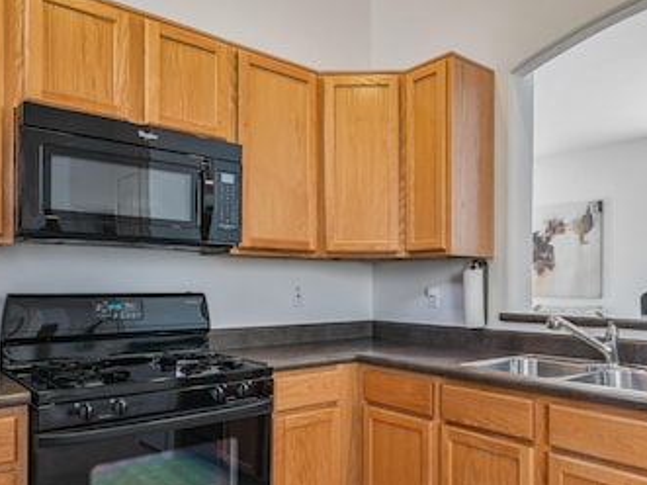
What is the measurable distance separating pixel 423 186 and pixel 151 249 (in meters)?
1.29

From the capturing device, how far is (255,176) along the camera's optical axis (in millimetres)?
2798

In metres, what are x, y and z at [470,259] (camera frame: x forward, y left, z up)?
(2.92, -0.77, -0.09)

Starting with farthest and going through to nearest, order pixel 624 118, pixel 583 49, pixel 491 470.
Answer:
pixel 624 118 → pixel 583 49 → pixel 491 470

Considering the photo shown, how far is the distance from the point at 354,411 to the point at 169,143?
1.40 m

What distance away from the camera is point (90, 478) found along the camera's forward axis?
189cm

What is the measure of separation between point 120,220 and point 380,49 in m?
2.07

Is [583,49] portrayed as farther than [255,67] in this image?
Yes

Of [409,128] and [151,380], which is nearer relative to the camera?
[151,380]

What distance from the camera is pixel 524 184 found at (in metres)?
2.84

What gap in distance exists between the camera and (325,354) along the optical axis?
266 centimetres

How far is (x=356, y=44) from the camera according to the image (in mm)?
3645

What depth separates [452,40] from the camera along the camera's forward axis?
3.16 m

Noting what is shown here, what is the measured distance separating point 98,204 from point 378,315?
177cm

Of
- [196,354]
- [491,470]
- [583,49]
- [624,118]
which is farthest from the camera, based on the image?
[624,118]

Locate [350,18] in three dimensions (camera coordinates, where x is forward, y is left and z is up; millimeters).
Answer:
(3624, -195, 1346)

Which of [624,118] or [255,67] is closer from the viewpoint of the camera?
[255,67]

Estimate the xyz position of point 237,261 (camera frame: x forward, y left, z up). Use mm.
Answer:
(3038, 414, -103)

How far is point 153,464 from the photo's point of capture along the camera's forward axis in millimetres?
2024

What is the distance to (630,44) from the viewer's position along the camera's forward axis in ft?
11.8

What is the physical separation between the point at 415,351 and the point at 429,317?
422 millimetres

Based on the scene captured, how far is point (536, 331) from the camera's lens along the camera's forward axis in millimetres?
2561

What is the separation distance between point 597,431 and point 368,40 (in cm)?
282
